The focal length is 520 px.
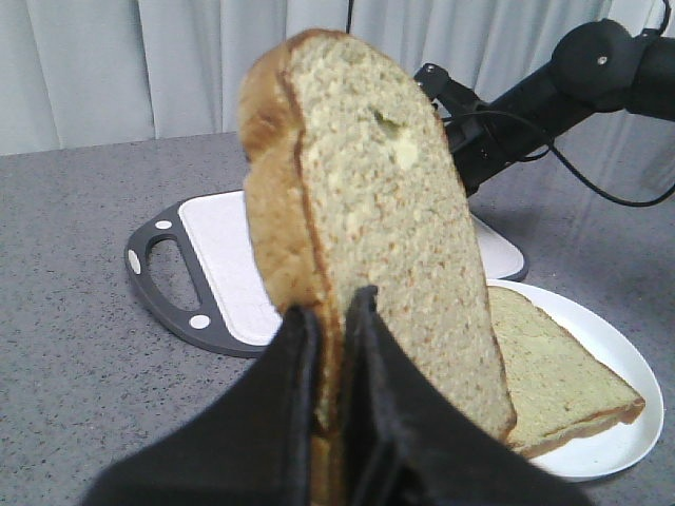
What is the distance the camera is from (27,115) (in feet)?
2.02

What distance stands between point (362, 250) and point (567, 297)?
40.5cm

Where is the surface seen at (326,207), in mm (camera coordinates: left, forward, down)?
(3, 119, -5)

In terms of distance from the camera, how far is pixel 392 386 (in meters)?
0.08

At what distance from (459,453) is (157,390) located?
33.0cm

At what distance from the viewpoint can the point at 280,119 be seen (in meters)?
0.12

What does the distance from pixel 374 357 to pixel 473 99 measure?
412 millimetres

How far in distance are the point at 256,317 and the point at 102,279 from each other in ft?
0.47

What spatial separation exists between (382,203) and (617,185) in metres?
0.65

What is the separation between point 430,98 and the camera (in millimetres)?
449

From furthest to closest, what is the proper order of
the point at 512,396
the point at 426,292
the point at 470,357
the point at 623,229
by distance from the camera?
the point at 623,229 > the point at 512,396 > the point at 470,357 > the point at 426,292

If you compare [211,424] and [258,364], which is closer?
[211,424]

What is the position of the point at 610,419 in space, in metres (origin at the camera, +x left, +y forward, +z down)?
(-0.178, 0.342, 0.124)

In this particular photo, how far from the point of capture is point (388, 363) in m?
0.09

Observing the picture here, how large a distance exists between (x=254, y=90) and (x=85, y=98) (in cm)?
59.9

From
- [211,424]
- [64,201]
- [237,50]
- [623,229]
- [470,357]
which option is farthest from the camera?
[237,50]

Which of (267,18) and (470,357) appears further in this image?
(267,18)

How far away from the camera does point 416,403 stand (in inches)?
3.15

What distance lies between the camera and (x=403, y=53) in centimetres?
81.3

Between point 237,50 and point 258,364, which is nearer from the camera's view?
point 258,364

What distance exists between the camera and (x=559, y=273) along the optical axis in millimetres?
506

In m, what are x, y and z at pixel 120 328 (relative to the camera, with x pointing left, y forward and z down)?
(0.168, 0.401, 0.076)

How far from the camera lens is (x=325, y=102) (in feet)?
0.42
